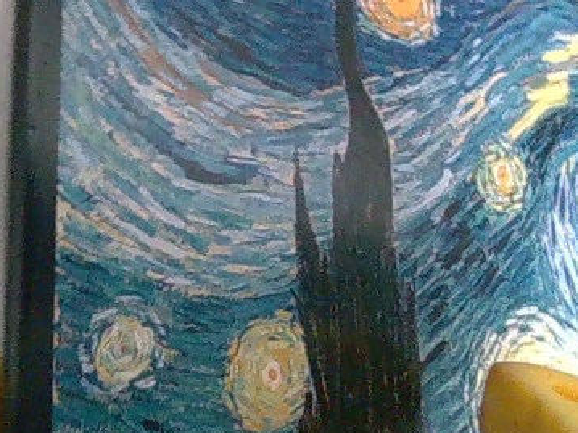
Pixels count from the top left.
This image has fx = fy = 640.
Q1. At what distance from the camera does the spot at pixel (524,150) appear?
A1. 113 mm

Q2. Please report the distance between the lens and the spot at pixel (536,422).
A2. 83 mm

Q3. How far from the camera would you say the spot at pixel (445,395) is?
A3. 102 mm

